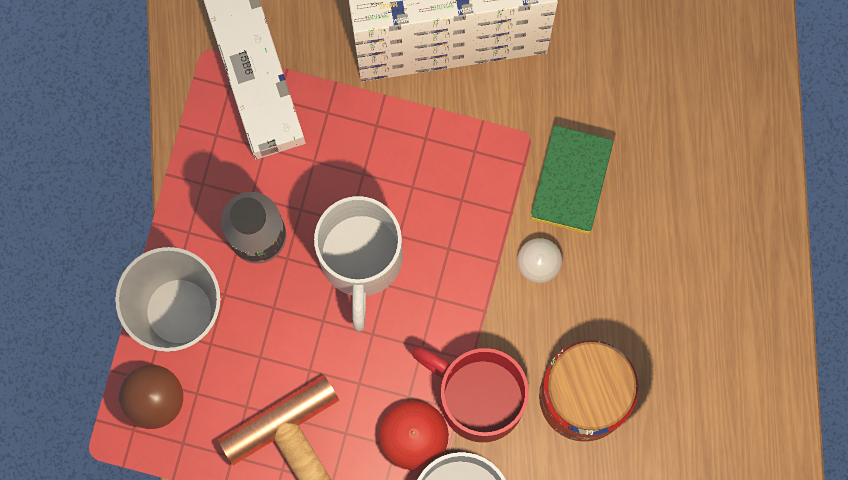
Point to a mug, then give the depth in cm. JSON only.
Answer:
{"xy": [479, 392], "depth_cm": 238.1}

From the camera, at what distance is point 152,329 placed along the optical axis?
2387mm

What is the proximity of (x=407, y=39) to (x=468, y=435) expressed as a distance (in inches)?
13.60

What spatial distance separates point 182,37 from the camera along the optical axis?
2428mm

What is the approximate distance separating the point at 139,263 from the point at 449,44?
327mm

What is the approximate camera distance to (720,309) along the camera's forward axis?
2.394m

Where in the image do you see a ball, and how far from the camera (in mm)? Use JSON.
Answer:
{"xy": [539, 260], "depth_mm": 2360}

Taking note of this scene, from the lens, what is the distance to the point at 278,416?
92.76 inches

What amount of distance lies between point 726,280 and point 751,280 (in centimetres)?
2.2

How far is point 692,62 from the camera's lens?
242.3 cm

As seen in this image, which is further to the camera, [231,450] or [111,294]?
[111,294]

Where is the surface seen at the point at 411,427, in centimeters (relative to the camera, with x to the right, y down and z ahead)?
(-1.1, 16.2, 232.5)

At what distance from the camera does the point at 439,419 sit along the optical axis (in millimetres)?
2338

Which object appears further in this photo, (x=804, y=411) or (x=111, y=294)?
(x=111, y=294)

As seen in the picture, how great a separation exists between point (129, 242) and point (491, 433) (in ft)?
3.636

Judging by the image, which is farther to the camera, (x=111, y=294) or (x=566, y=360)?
(x=111, y=294)

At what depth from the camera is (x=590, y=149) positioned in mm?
2388

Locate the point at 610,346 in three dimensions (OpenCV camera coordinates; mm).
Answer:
(157, 90, 2260)

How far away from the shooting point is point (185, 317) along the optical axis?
2.390m
